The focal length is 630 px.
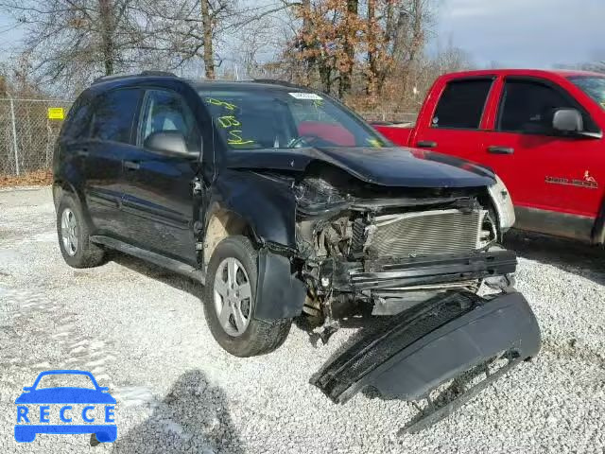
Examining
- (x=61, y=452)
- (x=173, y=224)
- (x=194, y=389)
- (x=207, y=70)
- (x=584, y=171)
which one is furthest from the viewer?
(x=207, y=70)

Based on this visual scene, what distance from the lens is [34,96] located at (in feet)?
52.2

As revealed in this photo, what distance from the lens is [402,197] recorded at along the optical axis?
371cm

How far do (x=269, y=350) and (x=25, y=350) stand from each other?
168cm

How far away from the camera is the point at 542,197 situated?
237 inches

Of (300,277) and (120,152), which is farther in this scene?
(120,152)

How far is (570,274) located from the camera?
19.6 ft

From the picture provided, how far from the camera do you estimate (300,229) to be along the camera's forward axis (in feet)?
12.0

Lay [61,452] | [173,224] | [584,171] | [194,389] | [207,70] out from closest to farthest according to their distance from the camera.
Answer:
[61,452], [194,389], [173,224], [584,171], [207,70]

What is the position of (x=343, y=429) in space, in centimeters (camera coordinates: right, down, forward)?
(21, 105, 324)

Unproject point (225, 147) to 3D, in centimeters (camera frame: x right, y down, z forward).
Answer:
(-54, -56, 436)

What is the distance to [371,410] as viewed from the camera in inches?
136

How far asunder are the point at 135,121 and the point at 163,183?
89 centimetres

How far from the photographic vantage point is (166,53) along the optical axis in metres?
19.3

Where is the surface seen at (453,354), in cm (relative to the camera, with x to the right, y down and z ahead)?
(81, 68, 337)

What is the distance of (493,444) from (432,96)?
16.1 feet

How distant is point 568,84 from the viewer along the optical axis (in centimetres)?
603

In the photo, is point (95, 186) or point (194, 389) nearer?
point (194, 389)

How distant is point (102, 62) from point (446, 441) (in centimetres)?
1817

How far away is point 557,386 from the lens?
3.71m

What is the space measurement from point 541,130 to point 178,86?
3531 mm

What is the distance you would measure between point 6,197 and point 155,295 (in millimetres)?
8360
